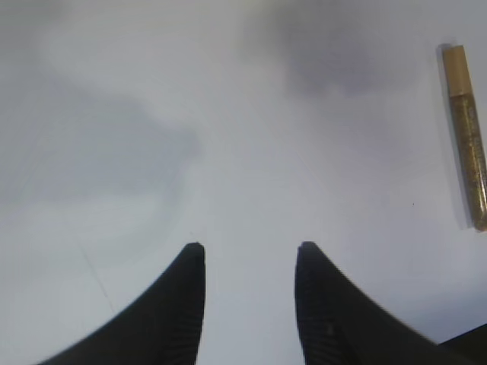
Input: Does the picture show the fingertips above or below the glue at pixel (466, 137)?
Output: below
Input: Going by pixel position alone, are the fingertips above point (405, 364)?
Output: yes
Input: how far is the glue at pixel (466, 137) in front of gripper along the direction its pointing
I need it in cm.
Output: 14.6 cm
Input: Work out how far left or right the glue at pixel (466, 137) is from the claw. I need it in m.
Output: right by 0.147 m
